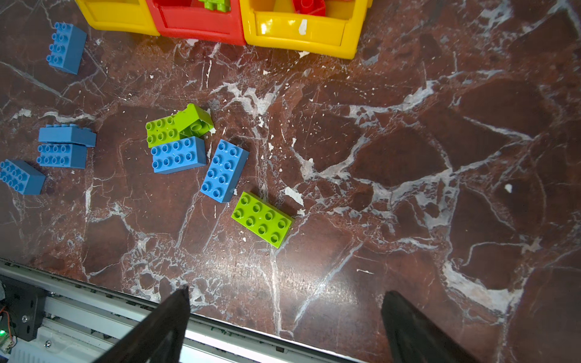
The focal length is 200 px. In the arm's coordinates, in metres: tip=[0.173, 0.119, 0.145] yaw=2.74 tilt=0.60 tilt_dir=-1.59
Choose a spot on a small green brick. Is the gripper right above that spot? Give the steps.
Small green brick: pixel (269, 223)
Where the gripper would land: (312, 241)
Error right in the image ≈ -0.043 m
Error up in the image ≈ 0.020 m
Image right, in the arm's axes = (cos(yaw), sin(yaw)) = (cos(2.74), sin(2.74)) = (-0.920, 0.391)
Image up, in the arm's axes = (-sin(yaw), cos(yaw)) = (-0.391, -0.920)
Move = error right * image right + error up * image up = -0.043 * (-0.920, 0.391) + 0.020 * (-0.391, -0.920) = (0.032, -0.035) m
New position = tip + move = (0.173, 0.119) + (0.032, -0.035) = (0.205, 0.084) m
Distance to move = sqrt(0.032^2 + (-0.035)^2) = 0.047 m
Lined up (within 0.02 m)? 0.047 >= 0.02, so no
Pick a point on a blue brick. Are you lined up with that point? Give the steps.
Blue brick: pixel (228, 160)
Where the gripper would land: (312, 241)
Error right in the image ≈ -0.092 m
Error up in the image ≈ 0.086 m
Image right, in the arm's axes = (cos(yaw), sin(yaw)) = (cos(2.74), sin(2.74)) = (-0.920, 0.391)
Image up, in the arm's axes = (-sin(yaw), cos(yaw)) = (-0.391, -0.920)
Move = error right * image right + error up * image up = -0.092 * (-0.920, 0.391) + 0.086 * (-0.391, -0.920) = (0.051, -0.115) m
New position = tip + move = (0.173, 0.119) + (0.051, -0.115) = (0.224, 0.004) m
Distance to move = sqrt(0.051^2 + (-0.115)^2) = 0.126 m
Lined up (within 0.02 m)? 0.126 >= 0.02, so no
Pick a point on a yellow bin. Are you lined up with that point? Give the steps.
Yellow bin: pixel (275, 28)
Where the gripper would land: (312, 241)
Error right in the image ≈ -0.028 m
Error up in the image ≈ 0.207 m
Image right, in the arm's axes = (cos(yaw), sin(yaw)) = (cos(2.74), sin(2.74)) = (-0.920, 0.391)
Image up, in the arm's axes = (-sin(yaw), cos(yaw)) = (-0.391, -0.920)
Move = error right * image right + error up * image up = -0.028 * (-0.920, 0.391) + 0.207 * (-0.391, -0.920) = (-0.055, -0.201) m
New position = tip + move = (0.173, 0.119) + (-0.055, -0.201) = (0.118, -0.082) m
Distance to move = sqrt((-0.055)^2 + (-0.201)^2) = 0.208 m
Lined up (within 0.02 m)? 0.208 >= 0.02, so no
